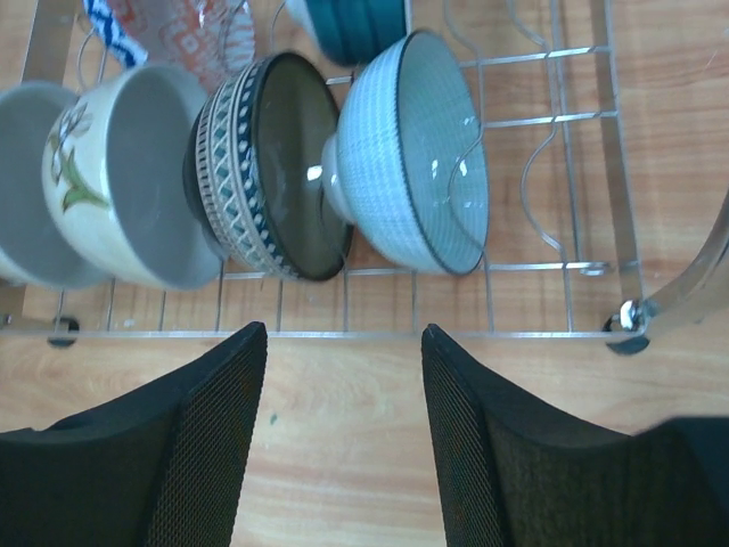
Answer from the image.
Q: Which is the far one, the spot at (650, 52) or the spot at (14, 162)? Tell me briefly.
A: The farther one is the spot at (650, 52).
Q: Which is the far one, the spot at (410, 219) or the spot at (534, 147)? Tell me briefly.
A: The farther one is the spot at (534, 147).
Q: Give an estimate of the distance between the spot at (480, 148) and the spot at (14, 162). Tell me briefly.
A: That's roughly 0.239m.
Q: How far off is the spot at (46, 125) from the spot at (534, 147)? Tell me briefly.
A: It comes to 0.280m.
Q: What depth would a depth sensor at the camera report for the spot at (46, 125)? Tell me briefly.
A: Maybe 0.253m.
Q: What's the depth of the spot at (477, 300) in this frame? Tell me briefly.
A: About 0.296m.
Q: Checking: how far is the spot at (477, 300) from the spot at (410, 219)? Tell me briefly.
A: It's about 0.126m.
